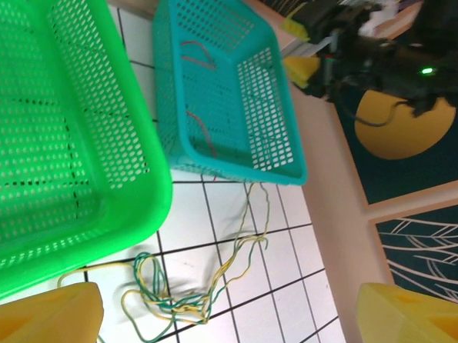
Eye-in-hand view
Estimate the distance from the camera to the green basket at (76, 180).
35.5 centimeters
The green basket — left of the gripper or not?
yes
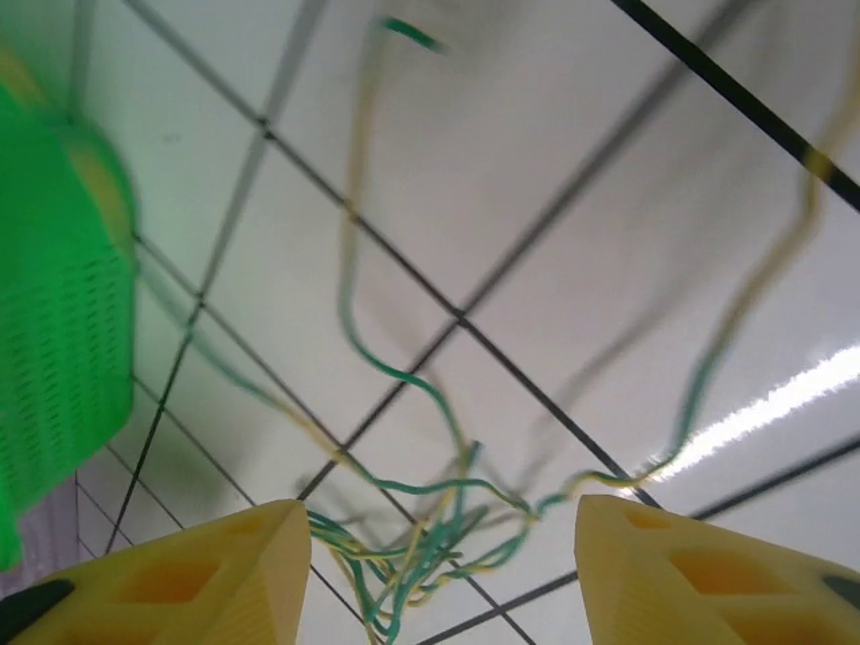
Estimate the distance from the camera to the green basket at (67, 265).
21.9 centimeters
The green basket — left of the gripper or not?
yes
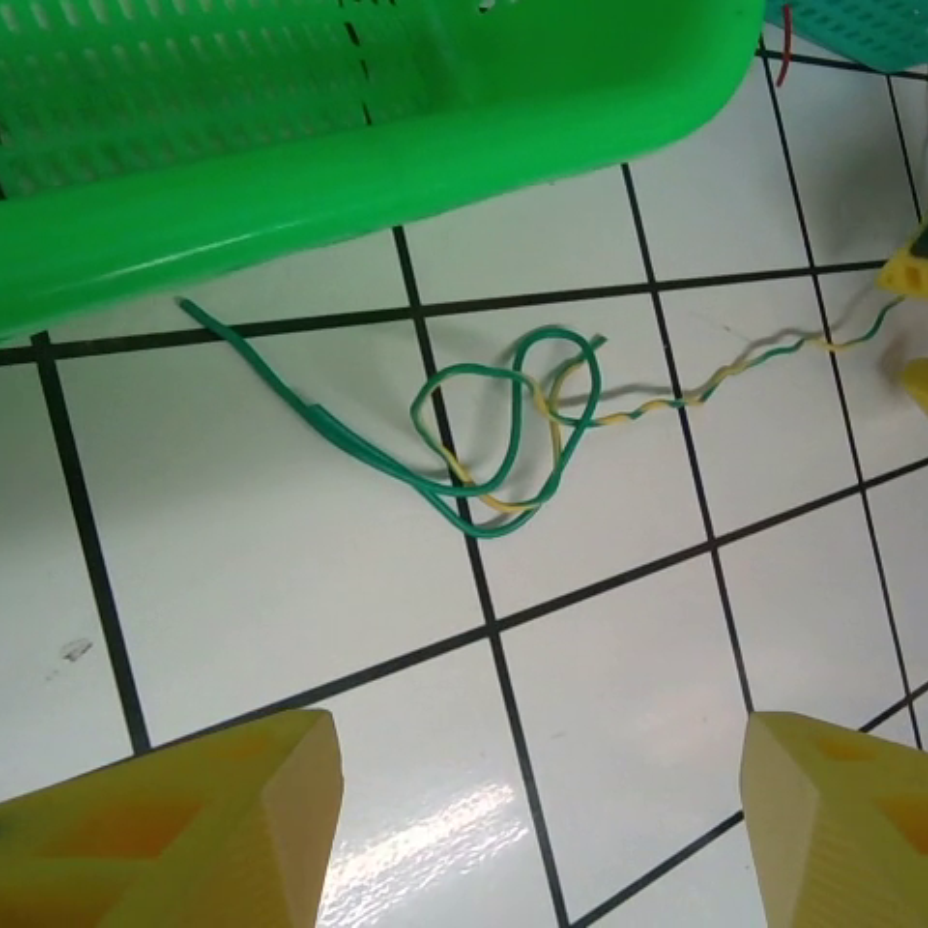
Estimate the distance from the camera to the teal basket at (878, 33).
34.3 centimeters
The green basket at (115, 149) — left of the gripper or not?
yes
